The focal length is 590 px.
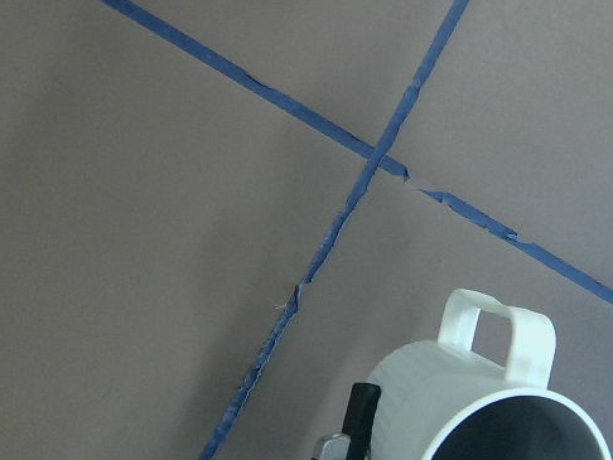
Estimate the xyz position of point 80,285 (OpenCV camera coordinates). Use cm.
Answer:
(-14.9, 3.6, 39.9)

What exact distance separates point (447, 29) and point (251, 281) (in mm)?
228

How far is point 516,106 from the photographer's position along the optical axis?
0.425 m

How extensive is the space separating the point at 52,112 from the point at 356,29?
0.210 m

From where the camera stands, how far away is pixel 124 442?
41.3cm

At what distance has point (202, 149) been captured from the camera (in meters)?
0.401

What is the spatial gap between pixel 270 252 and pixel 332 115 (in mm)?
106

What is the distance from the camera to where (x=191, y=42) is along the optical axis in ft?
1.291

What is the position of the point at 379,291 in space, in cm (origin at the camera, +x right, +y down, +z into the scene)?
(5.3, 4.5, 42.6)

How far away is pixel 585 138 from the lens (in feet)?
1.426

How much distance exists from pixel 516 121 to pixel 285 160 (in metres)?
0.175

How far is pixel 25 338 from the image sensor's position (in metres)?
0.398

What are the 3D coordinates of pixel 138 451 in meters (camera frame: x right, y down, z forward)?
(-0.114, 0.151, 0.414)

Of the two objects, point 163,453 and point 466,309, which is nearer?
point 466,309

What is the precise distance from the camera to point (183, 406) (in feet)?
1.363

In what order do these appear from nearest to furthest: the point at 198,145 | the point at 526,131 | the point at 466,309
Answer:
1. the point at 466,309
2. the point at 198,145
3. the point at 526,131

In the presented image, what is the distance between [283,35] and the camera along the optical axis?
1.313 ft

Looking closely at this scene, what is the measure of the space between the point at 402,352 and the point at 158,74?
0.244 metres

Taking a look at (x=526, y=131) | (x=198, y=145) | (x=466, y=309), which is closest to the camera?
(x=466, y=309)

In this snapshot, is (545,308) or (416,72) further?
(545,308)

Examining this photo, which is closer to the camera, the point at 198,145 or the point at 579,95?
the point at 198,145

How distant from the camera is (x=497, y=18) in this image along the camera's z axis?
1.370ft

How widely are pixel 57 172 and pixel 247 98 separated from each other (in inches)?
5.22
